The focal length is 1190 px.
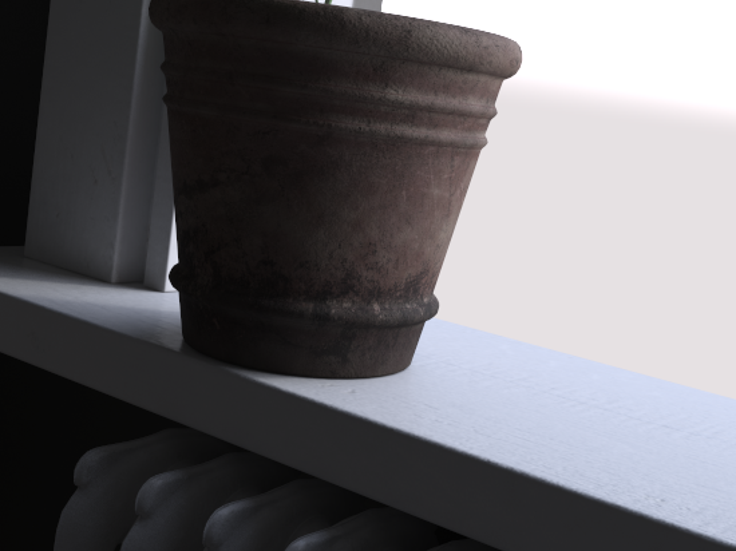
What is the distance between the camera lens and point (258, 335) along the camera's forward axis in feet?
3.66

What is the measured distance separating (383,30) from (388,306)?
0.88 ft

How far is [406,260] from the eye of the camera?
3.69 ft

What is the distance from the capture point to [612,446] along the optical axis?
1026mm

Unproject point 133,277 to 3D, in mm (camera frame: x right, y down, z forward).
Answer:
(-290, 2, 1487)

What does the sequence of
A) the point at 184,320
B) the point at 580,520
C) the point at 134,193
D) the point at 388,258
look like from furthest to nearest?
1. the point at 134,193
2. the point at 184,320
3. the point at 388,258
4. the point at 580,520

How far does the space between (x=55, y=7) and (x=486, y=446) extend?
2.86ft

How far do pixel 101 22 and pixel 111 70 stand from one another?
2.5 inches

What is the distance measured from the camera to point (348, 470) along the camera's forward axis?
1030 millimetres

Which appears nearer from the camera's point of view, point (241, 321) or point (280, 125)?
point (280, 125)

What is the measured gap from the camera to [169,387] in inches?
46.0

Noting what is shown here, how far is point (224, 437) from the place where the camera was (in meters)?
1.13

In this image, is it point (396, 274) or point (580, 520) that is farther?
point (396, 274)

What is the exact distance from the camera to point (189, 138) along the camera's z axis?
1113 millimetres

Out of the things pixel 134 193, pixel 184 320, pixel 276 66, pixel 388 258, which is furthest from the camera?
pixel 134 193

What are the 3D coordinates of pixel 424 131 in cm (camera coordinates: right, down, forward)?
(5, -13, 108)

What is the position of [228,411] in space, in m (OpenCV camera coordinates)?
(-0.13, 0.13, 1.12)

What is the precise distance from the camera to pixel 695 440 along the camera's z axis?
1078mm

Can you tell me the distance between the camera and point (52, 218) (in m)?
1.53

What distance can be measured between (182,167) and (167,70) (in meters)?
0.09

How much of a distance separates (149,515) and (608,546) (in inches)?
16.8

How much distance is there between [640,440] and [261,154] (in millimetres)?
424

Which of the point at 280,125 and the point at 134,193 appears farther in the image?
the point at 134,193
